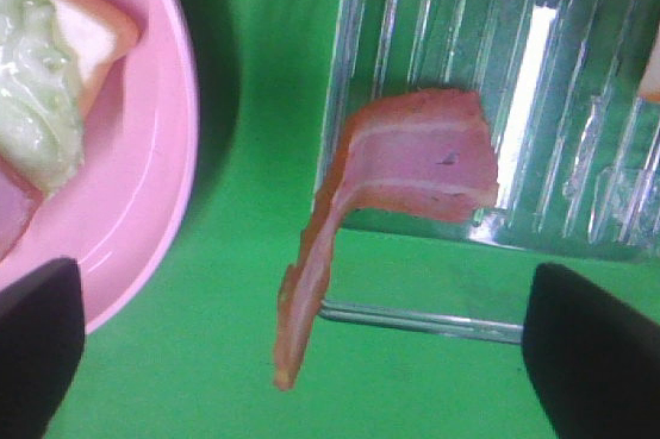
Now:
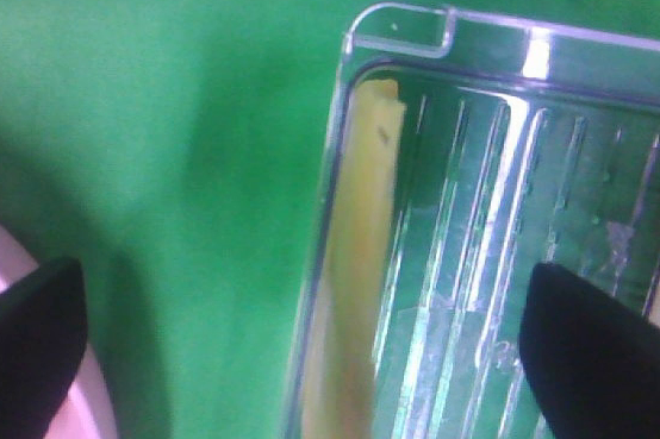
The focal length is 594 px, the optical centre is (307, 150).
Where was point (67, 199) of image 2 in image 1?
out of view
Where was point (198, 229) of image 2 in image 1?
out of view
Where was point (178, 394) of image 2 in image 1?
[244, 40]
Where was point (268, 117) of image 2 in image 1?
out of view
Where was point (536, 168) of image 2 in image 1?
out of view
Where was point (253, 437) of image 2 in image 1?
[313, 83]
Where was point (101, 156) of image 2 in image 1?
out of view
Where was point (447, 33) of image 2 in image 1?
out of view
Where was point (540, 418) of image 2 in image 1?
[582, 54]
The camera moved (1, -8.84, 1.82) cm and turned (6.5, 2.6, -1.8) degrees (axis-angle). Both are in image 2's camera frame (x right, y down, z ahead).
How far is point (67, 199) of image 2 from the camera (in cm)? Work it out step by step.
In image 1: out of view, so can't triangulate
Depth: about 17.0 cm
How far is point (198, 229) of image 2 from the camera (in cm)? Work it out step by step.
In image 1: out of view, so can't triangulate
Depth: about 17.1 cm
